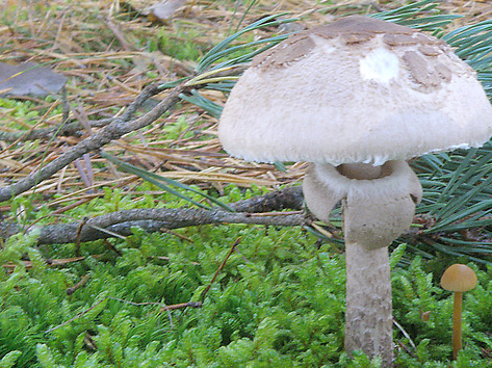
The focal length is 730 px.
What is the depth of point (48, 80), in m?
0.530
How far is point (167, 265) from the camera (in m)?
0.369
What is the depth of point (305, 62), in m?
0.248
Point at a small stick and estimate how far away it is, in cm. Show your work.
Location: (207, 288)
Endpoints: (165, 311), (240, 236)
Span in the image = √((240 - 165)² + (311 - 236)²) = 106 px
Physical span ≈ 4.8 cm
Depth = focal length · physical span / span in the image = 730 · 4.8 / 106 = 33.1 cm
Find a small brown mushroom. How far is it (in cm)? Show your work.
Location: (458, 286)
Endpoints: (455, 359), (459, 263)
Span in the image = √((459 - 455)² + (359 - 263)²) = 96 px
Physical span ≈ 3.7 cm
Depth = focal length · physical span / span in the image = 730 · 3.7 / 96 = 28.1 cm
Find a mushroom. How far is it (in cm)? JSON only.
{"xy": [359, 141], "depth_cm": 23.0}
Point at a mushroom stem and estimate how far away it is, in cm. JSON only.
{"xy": [367, 244], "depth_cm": 26.7}
